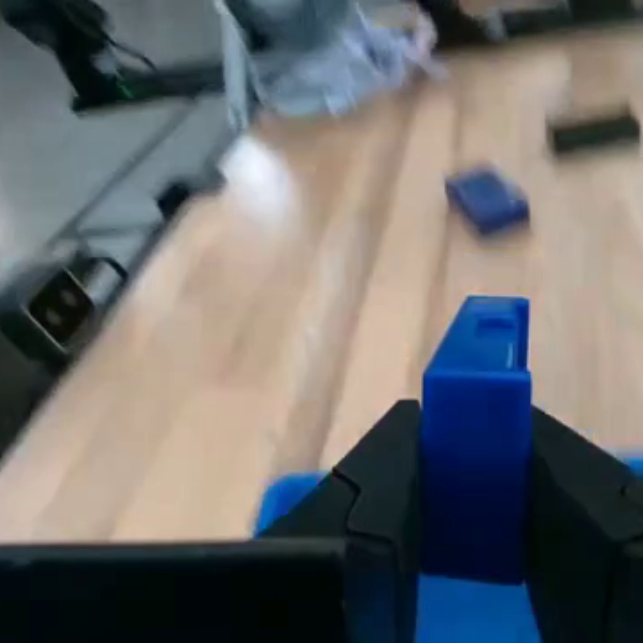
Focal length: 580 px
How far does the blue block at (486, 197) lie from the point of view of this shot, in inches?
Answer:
The depth of the blue block at (486, 197) is 14.8 inches.
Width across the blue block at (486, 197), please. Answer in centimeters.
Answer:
The blue block at (486, 197) measures 4.1 centimeters across.
